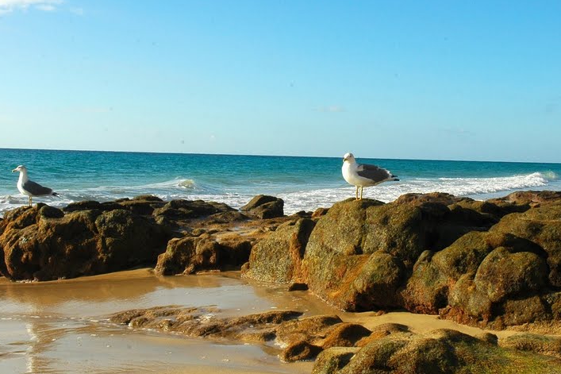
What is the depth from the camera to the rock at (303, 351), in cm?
608.6
